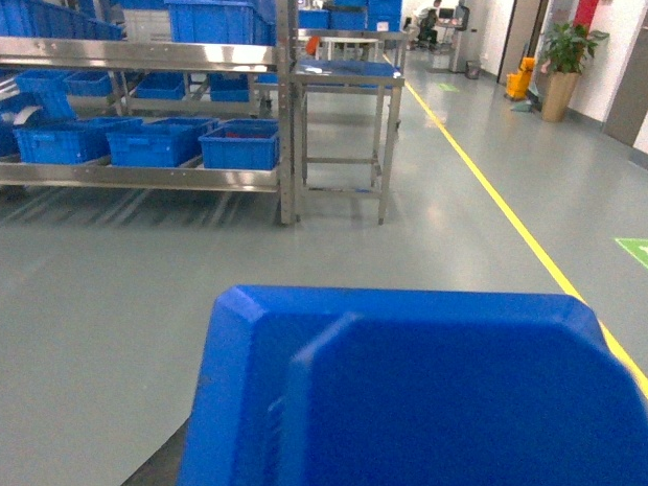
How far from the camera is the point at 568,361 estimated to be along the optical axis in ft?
0.193

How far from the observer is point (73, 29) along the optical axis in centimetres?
205.6

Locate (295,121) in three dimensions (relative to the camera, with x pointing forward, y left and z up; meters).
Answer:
(2.119, 0.142, 0.603)

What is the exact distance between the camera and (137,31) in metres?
2.364

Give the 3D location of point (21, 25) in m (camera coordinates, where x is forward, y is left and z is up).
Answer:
(1.764, 1.230, 0.886)

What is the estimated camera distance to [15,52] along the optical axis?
1.789 m

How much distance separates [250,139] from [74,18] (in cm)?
102.0

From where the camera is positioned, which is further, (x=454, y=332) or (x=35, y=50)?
(x=35, y=50)

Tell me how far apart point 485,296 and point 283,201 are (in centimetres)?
221.0

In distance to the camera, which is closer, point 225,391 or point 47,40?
point 225,391

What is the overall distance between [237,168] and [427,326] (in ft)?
6.831

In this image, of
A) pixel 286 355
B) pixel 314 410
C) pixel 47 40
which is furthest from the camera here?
pixel 47 40

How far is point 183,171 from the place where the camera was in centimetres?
204.5

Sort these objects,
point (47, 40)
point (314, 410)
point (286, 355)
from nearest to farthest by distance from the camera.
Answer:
point (314, 410), point (286, 355), point (47, 40)

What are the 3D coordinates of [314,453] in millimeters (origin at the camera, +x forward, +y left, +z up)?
(51, 1, -26)

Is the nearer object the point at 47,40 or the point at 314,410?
the point at 314,410

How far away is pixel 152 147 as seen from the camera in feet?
6.754

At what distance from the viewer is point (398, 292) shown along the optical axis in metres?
0.075

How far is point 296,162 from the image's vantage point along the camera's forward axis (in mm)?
2226

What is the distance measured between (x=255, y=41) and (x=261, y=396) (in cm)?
202.1

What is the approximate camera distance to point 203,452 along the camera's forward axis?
6.9cm

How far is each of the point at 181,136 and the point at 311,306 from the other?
7.501 feet
